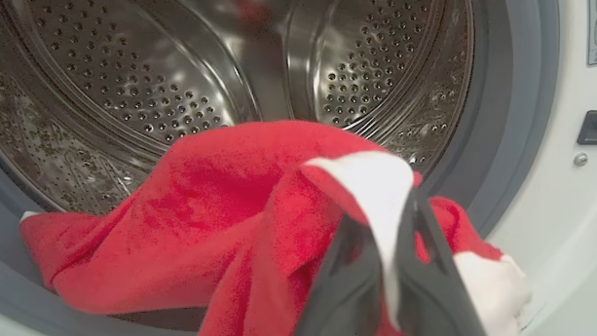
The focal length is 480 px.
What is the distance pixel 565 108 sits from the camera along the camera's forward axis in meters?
0.242

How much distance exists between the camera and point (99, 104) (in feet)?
1.803

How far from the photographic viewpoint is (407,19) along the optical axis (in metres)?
0.482

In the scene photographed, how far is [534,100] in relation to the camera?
9.23 inches

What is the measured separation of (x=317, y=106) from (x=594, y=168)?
354mm

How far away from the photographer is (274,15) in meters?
0.535

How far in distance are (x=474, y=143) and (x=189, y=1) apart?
1.226ft

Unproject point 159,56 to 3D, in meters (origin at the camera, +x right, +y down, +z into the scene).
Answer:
(-0.152, -0.125, 0.550)

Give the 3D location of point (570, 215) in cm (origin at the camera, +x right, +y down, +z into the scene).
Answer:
(17.5, 3.3, 28.5)

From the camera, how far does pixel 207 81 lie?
569mm

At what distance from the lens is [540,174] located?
26.6 cm

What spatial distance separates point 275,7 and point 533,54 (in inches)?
14.31

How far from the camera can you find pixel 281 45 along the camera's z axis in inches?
21.95

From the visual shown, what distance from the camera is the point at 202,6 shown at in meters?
0.528

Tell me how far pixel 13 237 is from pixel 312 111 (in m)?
0.353

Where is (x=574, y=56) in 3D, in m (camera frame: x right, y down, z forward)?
(0.144, -0.058, 0.225)
